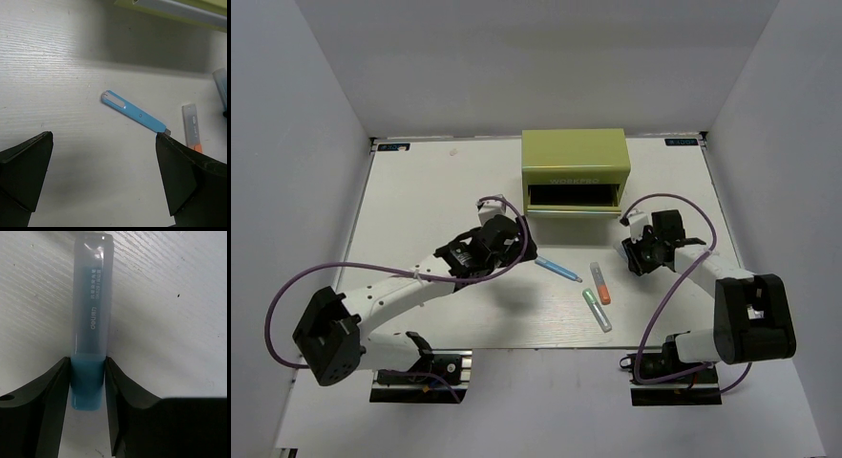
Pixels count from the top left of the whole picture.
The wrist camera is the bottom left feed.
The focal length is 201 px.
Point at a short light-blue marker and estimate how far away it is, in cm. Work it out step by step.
Location: (91, 342)
Opposite edges: (88, 410), (95, 233)
Apparent span = √((95 − 88)² + (410 − 233)²) = 177 px
Physical span ≈ 12.1 cm
Distance = focal length × physical span / apparent span = 201 × 12.1 / 177 = 13.7 cm
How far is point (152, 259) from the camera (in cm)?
12.6
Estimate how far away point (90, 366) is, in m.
0.137
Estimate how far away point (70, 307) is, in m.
0.137
